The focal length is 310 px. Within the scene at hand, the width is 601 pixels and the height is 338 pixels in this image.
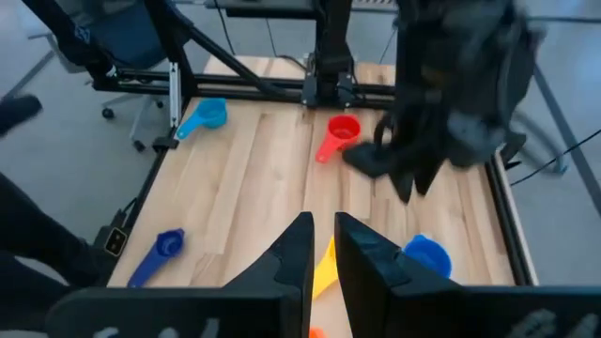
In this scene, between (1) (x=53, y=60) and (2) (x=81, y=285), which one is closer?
(2) (x=81, y=285)

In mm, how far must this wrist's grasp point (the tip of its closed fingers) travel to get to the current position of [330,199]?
529

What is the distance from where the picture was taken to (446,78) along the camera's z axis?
0.808 ft

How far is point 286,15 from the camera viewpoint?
0.976 metres

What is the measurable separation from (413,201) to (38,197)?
1.894 m

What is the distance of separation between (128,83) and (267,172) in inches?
19.76

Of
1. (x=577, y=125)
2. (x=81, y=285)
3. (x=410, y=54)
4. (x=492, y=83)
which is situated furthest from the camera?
(x=577, y=125)

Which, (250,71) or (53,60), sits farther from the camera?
(53,60)

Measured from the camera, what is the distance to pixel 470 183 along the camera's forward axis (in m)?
0.649

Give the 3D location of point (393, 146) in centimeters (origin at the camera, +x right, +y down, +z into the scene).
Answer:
(10.6, -2.6, 33.2)

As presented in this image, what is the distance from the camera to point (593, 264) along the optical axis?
55.64 inches

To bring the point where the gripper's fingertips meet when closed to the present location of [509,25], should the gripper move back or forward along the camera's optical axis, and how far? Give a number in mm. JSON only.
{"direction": "forward", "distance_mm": 100}

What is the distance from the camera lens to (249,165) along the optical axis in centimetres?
68.7

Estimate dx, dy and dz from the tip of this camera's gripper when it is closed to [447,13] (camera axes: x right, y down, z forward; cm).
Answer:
(10.8, -14.3, 12.9)

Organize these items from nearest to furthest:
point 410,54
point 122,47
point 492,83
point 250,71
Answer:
point 492,83 → point 410,54 → point 250,71 → point 122,47

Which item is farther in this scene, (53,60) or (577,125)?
(53,60)

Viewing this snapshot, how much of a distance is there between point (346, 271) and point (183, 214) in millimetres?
587

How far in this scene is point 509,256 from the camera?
1.817ft

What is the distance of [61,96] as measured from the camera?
6.751 feet

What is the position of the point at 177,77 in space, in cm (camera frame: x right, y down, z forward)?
(-29.3, -22.9, 74.4)

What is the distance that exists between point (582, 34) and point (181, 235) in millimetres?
3464

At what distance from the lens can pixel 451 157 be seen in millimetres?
302

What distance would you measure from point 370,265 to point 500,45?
8.73 inches

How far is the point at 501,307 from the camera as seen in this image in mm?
35

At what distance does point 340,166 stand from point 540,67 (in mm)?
2465

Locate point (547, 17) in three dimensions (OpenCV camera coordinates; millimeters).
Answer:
(2215, -1355, 2656)

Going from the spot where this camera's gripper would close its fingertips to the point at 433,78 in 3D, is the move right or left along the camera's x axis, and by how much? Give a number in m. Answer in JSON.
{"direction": "right", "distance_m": 0.107}
